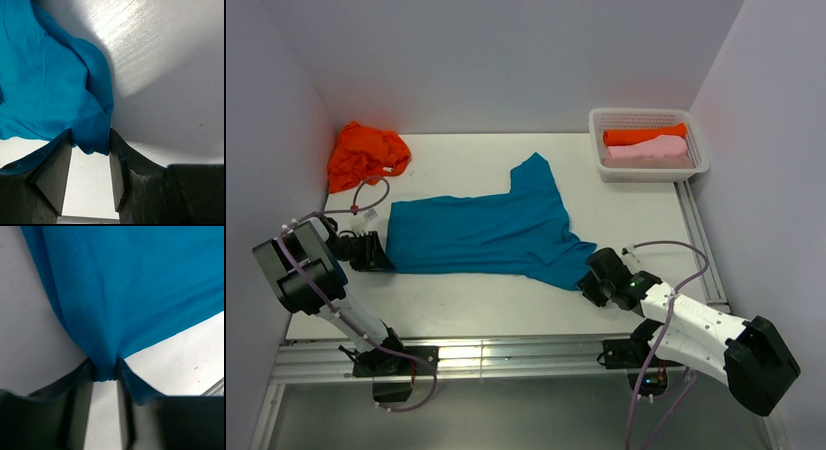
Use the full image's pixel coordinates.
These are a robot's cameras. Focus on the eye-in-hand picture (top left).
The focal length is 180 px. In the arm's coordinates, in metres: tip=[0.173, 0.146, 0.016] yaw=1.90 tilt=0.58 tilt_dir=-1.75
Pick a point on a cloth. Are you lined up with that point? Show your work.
Cloth: pixel (27, 74)
Spot straight below the gripper: (90, 133)
Gap right in the image ≈ -0.062 m
Gap up in the image ≈ 0.038 m
Image right, in the arm's axes = (cos(yaw), sin(yaw)) = (cos(1.90), sin(1.90)) = (-0.323, 0.946)
Image up, in the arm's axes = (-sin(yaw), cos(yaw)) = (-0.946, -0.323)
Move = gap right · image right + gap up · image up = -0.062 · (-0.323, 0.946) + 0.038 · (-0.946, -0.323) = (-0.016, -0.071) m
New position = tip + move = (0.173, 0.146) + (-0.016, -0.071) = (0.157, 0.075) m
Length of the move = √((-0.016)² + (-0.071)²) = 0.073 m
Lined up (within 0.02 m)? 0.073 ≥ 0.02, so no
